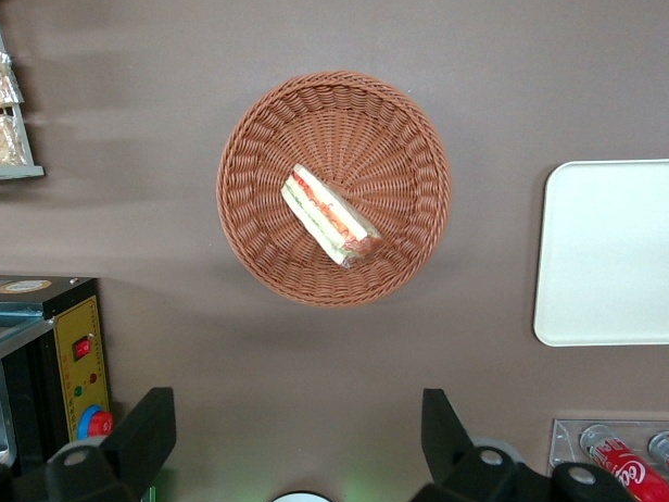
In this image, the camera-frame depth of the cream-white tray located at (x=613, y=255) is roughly 59.0 cm.
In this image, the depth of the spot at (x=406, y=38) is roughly 54.0 cm.
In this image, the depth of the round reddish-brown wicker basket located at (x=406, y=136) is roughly 53.4 cm.
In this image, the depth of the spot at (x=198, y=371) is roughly 63.9 cm.
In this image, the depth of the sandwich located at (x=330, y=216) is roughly 48.7 cm.
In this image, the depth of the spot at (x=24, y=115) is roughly 56.5 cm.
